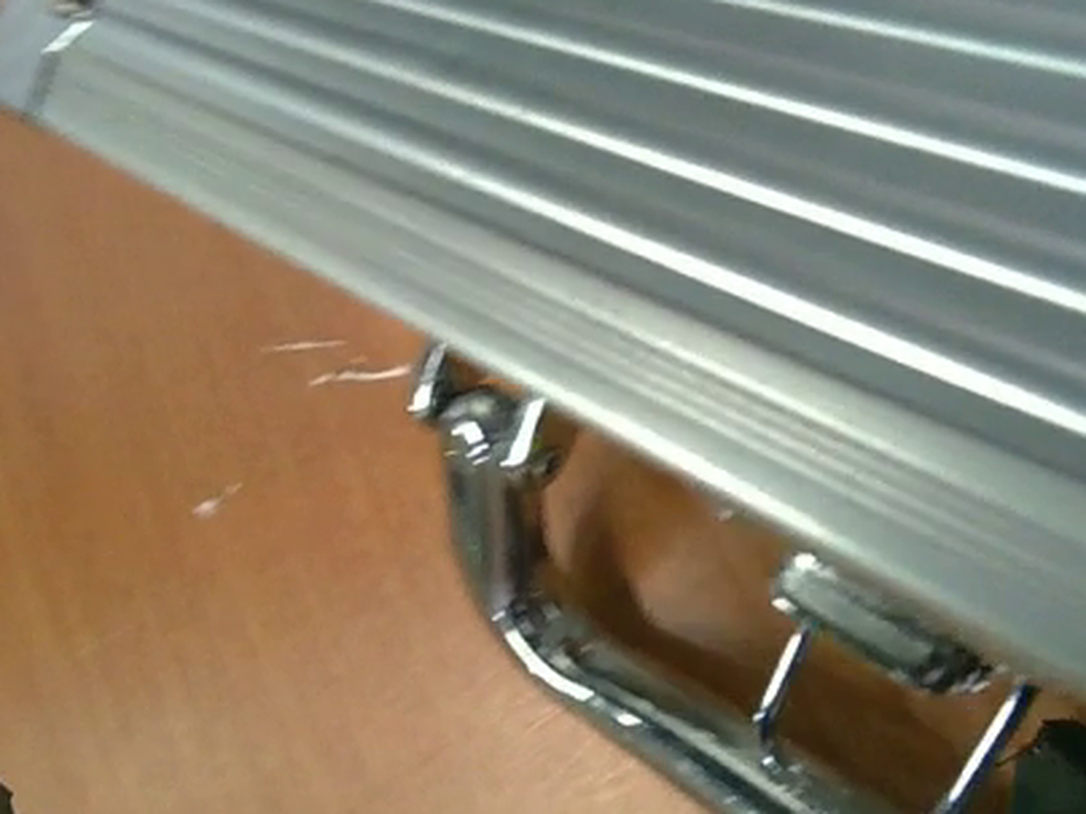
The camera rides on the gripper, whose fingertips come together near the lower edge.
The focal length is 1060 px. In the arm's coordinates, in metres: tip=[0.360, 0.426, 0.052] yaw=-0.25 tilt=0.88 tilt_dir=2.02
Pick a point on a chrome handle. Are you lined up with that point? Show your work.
Chrome handle: at (713, 753)
Spot straight below the gripper: (651, 746)
Gap right in the image ≈ 0.007 m
Gap up in the image ≈ 0.000 m
Image right, in the arm's axes = (cos(yaw), sin(yaw)) = (cos(-0.25), sin(-0.25)) = (0.969, -0.247)
Image up, in the arm's axes = (-sin(yaw), cos(yaw)) = (0.247, 0.969)
Move = gap right · image right + gap up · image up = 0.007 · (0.969, -0.247) + 0.000 · (0.247, 0.969) = (0.007, -0.002) m
Target = tip + move = (0.360, 0.426) + (0.007, -0.002) = (0.367, 0.424) m
Distance to move = √(0.007² + (-0.002)²) = 0.007 m
Lined up (within 0.02 m)? 0.007 < 0.02, so yes
